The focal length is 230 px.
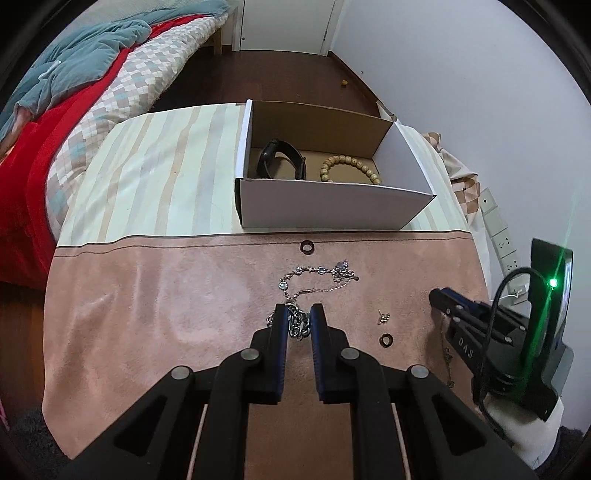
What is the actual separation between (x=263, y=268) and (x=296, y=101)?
1.235 metres

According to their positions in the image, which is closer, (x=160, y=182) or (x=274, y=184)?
(x=274, y=184)

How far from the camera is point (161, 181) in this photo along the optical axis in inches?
8.37

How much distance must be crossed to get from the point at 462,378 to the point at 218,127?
1.448 feet

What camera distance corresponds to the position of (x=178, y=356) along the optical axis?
0.151m

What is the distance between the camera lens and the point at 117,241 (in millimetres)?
176

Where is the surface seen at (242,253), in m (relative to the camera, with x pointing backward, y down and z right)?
(-0.199, 0.002, -0.050)

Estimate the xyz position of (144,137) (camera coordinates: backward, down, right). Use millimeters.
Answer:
(-239, -163, -219)

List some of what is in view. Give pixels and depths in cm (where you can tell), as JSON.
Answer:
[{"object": "heavy silver chain", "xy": [298, 325]}, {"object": "thin silver necklace", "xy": [318, 275]}, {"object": "black watch", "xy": [281, 159], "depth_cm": 25.3}, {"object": "pink suede mat", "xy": [166, 295], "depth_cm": 16.9}, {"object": "open white cardboard box", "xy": [325, 207], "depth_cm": 18.7}, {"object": "wooden bead bracelet", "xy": [349, 168]}]

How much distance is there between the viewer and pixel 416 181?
0.668 feet

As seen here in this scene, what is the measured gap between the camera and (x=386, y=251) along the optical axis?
228 mm

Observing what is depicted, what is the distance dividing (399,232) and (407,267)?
43mm

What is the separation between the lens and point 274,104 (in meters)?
0.201

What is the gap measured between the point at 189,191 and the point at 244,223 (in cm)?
7.7

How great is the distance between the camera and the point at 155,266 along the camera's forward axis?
0.177 m

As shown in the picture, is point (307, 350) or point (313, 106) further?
point (313, 106)

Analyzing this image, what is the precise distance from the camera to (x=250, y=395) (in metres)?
0.064

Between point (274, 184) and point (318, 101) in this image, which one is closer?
point (274, 184)
